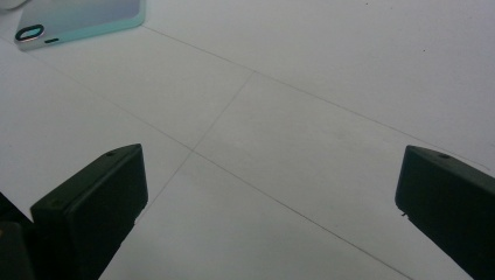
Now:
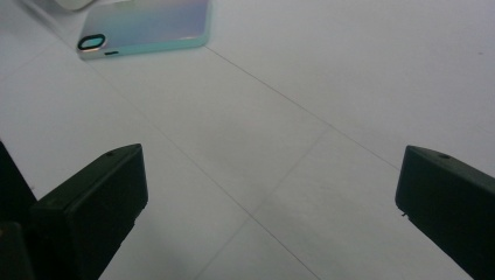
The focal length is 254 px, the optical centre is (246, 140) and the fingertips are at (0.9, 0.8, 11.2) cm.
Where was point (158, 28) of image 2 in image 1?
[95, 14]
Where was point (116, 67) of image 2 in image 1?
[57, 53]
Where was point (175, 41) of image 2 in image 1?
[112, 23]
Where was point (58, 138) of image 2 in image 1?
[4, 120]
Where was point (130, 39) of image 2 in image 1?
[68, 25]
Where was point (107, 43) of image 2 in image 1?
[46, 32]
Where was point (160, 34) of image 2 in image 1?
[97, 18]
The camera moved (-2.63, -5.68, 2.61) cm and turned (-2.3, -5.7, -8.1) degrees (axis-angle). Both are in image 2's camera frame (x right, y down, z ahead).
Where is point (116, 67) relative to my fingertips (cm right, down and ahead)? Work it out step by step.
In image 1: (57, 53)
Lens distortion: small
Corrected for the turn = (57, 53) rotated by (2.3, 5.7, 8.1) degrees = (105, 24)
Shift in y = 24 - 67 = -43 px
Pixels from centre = 24 - 140 = -116 px
Depth = (focal length * move down - pixels from centre * move ahead) / shift = (254 * (-5.68) - (-116) * 2.61) / (-43) = (-1442.72 - (-302.76)) / (-43) = -1139.96 / (-43) = 26.5 cm
Right of the camera: about -13.7 cm
Down from the camera: about -7.8 cm
From the fingertips = (right, down, depth) - fingertips = (-13.7, -7.8, 26.5) - (0.9, 0.8, 11.2) = (-14.6, -8.6, 15.3) cm
Between the fingers? no
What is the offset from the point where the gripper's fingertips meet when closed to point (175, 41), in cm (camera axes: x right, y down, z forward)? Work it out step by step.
In image 1: (112, 23)
Lens distortion: small
Corrected for the turn = (112, 23) rotated by (2.3, 5.7, 8.1) degrees = (158, 0)
Shift in y = 0 - 41 = -41 px
Pixels from centre = 0 - 140 = -140 px
Depth = (focal length * move down - pixels from centre * move ahead) / shift = (254 * (-5.68) - (-140) * 2.61) / (-41) = (-1442.72 - (-365.4)) / (-41) = -1077.32 / (-41) = 26.3 cm
Right of the camera: about -7.4 cm
Down from the camera: about -10.4 cm
From the fingertips = (right, down, depth) - fingertips = (-7.4, -10.4, 26.3) - (0.9, 0.8, 11.2) = (-8.3, -11.2, 15.1) cm
Between the fingers? no
